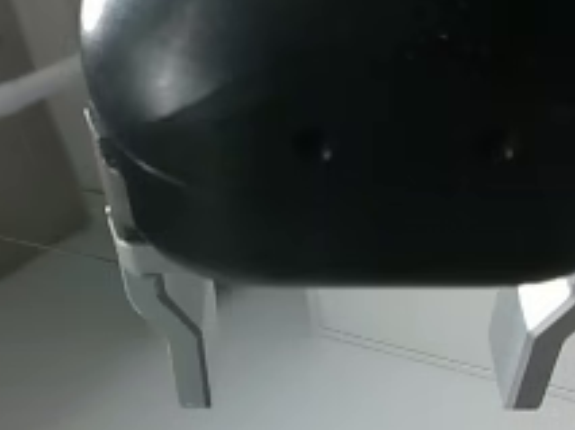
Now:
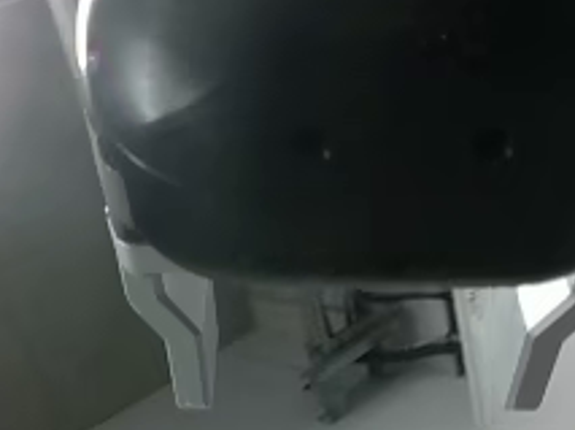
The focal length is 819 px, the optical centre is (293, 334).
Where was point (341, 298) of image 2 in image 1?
hidden
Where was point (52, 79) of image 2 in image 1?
out of view
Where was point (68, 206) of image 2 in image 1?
out of view
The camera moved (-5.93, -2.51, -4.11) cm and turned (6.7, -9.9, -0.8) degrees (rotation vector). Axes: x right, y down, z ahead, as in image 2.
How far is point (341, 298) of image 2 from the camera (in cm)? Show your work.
Same point in image 1: hidden, so can't triangulate
Estimated depth ≈ 227.7 cm
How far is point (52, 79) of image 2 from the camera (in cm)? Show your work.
Same point in image 1: out of view, so can't triangulate
Estimated depth ≈ 236.7 cm
